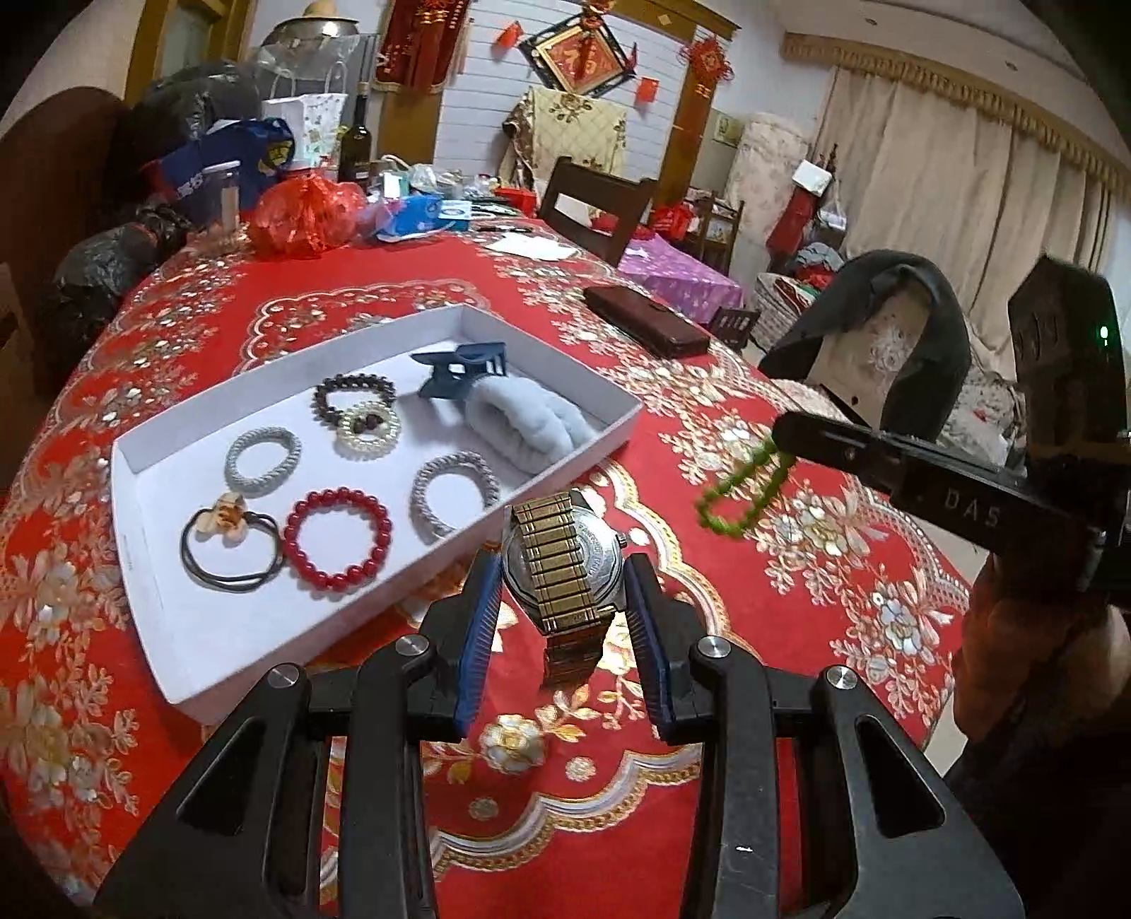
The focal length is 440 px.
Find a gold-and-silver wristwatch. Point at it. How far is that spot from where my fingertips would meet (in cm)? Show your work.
Where the fingertips would meet: pixel (558, 576), depth ≈ 13.1 cm
Gold-and-silver wristwatch: pixel (563, 563), depth ≈ 11.8 cm
Forward = object depth - fingertip depth = 11.8 - 13.1 = -1.3 cm
Right of the fingertips ≈ 0.1 cm
Down from the fingertips ≈ -0.7 cm
Total distance = √(forward² + right² + down²) = √((-1.3)² + 0.1² + (-0.7)²) = 1.5 cm
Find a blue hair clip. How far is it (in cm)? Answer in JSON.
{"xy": [445, 365], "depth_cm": 29.5}
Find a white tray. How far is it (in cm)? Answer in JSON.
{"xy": [210, 642], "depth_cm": 15.0}
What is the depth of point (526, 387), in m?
0.282
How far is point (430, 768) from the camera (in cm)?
14.3
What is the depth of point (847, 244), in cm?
252.1
